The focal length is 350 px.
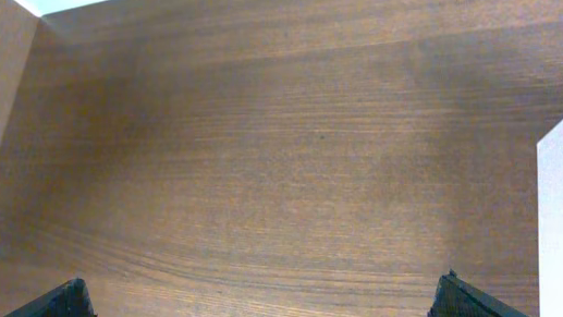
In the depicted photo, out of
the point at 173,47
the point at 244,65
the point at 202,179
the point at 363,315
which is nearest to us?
the point at 363,315

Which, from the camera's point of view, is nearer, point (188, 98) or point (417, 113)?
point (417, 113)

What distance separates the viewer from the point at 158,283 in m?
0.390

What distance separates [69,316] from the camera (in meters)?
0.080

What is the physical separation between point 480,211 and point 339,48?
226 millimetres

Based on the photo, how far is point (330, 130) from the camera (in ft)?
1.260

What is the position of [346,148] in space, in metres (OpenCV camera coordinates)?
(0.067, -0.010, 0.372)

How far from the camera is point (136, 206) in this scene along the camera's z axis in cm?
43.2

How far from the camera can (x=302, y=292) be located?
1.115 feet

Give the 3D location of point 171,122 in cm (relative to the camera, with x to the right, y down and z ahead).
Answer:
(-14.3, -4.7, 45.5)

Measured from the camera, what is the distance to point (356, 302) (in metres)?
0.322

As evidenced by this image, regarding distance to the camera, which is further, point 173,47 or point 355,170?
point 173,47

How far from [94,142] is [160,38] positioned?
17.6cm

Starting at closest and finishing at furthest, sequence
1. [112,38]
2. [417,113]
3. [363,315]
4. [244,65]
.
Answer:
[363,315]
[417,113]
[244,65]
[112,38]

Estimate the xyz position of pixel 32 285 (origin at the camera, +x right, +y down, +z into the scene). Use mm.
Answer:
(-332, 169, 445)

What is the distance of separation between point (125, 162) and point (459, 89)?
401 millimetres

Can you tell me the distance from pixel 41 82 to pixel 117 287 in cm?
37.9

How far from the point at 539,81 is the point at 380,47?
0.496 feet

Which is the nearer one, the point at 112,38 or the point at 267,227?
the point at 267,227

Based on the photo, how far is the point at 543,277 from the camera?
0.279 metres

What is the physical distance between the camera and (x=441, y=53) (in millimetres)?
373

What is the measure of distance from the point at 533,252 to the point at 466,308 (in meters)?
0.273

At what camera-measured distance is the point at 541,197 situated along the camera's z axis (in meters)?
0.297
